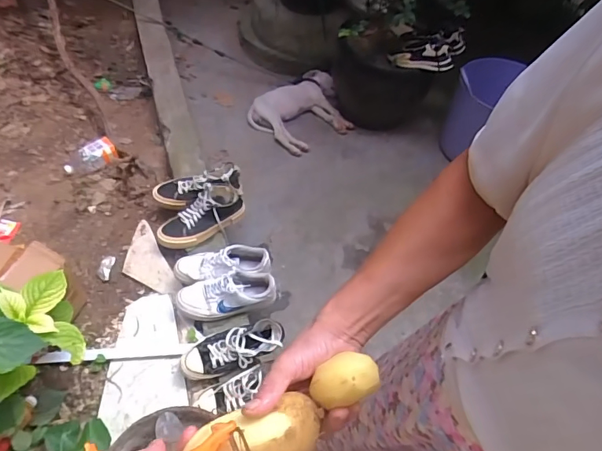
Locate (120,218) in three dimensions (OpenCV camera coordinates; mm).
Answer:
(-584, -21, 1420)

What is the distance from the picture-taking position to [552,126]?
0.290 metres

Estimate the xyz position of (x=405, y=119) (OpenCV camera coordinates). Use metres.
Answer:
(0.455, -0.461, 1.944)

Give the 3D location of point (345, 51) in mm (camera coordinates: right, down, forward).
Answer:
(184, -715, 1824)

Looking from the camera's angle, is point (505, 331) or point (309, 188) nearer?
point (505, 331)

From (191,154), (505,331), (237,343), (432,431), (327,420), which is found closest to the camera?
(505,331)

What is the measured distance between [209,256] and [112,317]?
33.2 cm

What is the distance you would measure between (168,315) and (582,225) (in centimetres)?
114.2

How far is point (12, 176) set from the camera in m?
1.453

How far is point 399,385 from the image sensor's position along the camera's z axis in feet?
1.877

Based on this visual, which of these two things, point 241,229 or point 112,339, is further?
point 241,229

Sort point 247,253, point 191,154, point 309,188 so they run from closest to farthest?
1. point 247,253
2. point 191,154
3. point 309,188

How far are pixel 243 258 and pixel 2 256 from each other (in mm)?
609

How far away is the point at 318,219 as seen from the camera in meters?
1.666

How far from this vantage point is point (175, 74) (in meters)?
1.676

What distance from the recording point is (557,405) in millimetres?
264

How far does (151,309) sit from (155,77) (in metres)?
0.887

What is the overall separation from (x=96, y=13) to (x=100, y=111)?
689 millimetres

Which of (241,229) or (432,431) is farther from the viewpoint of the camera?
(241,229)

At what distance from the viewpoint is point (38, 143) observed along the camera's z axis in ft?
5.005

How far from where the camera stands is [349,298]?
43.5 centimetres

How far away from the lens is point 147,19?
1.859 meters

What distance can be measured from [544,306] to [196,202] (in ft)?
3.729
